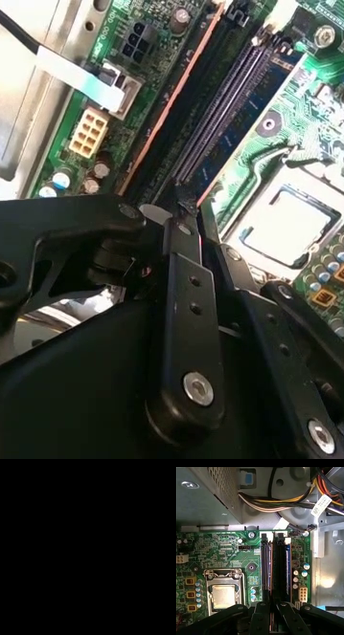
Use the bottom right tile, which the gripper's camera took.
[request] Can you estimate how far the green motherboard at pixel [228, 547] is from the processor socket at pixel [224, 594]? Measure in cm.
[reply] 6cm
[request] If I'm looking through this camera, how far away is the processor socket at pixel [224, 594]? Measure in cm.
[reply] 18cm
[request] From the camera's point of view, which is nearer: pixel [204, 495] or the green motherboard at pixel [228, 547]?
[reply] pixel [204, 495]
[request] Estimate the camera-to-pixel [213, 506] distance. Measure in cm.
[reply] 9cm
